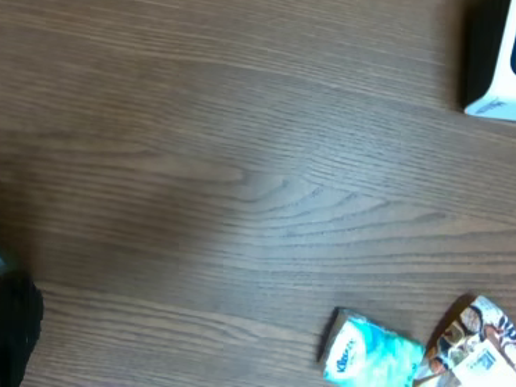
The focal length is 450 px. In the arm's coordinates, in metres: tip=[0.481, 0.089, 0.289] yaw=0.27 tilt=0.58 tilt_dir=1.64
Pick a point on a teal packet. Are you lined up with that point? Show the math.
Teal packet: at (371, 358)
Spot straight below the gripper: (223, 214)
Error right in the picture ≈ 0.117 m
Error up in the picture ≈ -0.112 m
Picture right, in the arm's axes = (cos(yaw), sin(yaw)) = (cos(0.27), sin(0.27)) = (0.964, 0.267)
Picture up, in the arm's axes = (-sin(yaw), cos(yaw)) = (-0.267, 0.964)
Move = error right × picture right + error up × picture up = 0.117 × (0.964, 0.267) + (-0.112) × (-0.267, 0.964) = (0.143, -0.077) m
Goal = tip + move = (0.481, 0.089) + (0.143, -0.077) = (0.624, 0.012) m
Distance to move = √(0.143² + (-0.077)²) = 0.162 m
Lined up (within 0.02 m)? 0.162 ≥ 0.02, so no
